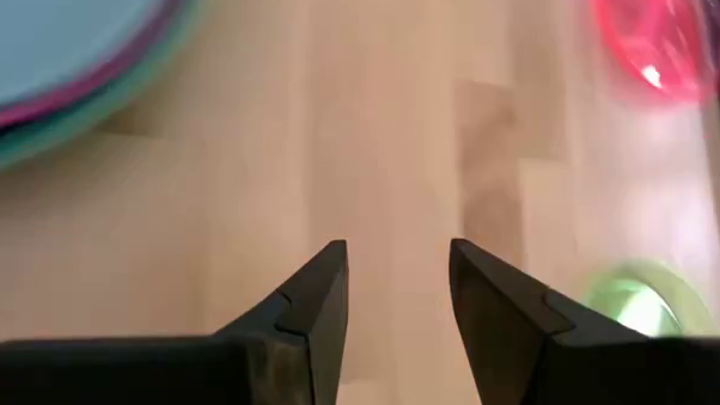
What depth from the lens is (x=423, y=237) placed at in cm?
22.1

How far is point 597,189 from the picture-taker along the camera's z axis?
0.280 metres

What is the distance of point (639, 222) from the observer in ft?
0.959

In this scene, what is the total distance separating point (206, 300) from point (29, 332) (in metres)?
0.064

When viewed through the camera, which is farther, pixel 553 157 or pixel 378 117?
pixel 553 157

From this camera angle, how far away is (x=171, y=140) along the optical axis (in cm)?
17.9

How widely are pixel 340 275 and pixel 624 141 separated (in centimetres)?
30.7

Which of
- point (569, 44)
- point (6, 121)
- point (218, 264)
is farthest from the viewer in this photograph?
point (569, 44)

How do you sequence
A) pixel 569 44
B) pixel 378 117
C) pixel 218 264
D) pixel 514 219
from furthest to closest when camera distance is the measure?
1. pixel 569 44
2. pixel 514 219
3. pixel 378 117
4. pixel 218 264

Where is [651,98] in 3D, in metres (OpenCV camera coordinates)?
(0.243, -0.087, 0.320)

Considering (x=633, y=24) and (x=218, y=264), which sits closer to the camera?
(x=218, y=264)

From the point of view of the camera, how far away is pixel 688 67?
339 millimetres

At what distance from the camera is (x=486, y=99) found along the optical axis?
9.97 inches

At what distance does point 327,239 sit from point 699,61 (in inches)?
14.94

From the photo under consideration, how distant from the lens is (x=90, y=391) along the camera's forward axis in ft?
0.115

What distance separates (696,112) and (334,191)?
35.0cm

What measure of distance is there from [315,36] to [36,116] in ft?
0.442

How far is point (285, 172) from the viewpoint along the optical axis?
0.644 ft

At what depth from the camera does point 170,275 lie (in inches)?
6.70

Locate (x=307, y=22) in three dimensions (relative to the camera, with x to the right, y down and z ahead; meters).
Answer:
(-0.029, -0.100, 0.214)

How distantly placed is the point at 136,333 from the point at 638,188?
344 millimetres

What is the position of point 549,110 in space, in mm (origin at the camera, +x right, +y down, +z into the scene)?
(134, -65, 274)

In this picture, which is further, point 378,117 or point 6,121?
point 378,117
